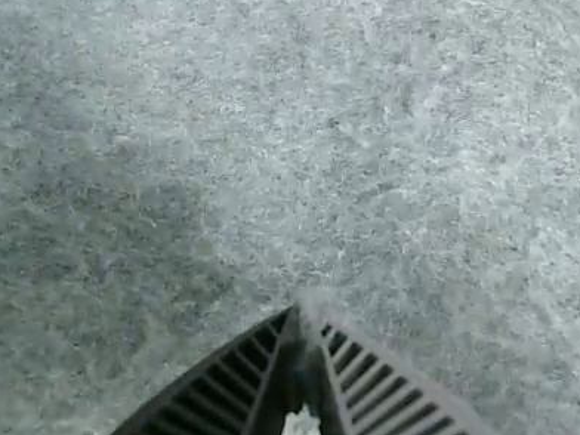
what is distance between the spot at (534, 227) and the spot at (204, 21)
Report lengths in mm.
125 millimeters
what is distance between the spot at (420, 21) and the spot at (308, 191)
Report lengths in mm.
76 millimeters
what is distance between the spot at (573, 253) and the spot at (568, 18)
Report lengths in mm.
89 millimeters
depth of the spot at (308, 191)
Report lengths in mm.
200 millimeters
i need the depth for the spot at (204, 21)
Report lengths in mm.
224 millimeters
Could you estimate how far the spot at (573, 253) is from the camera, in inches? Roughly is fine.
8 inches
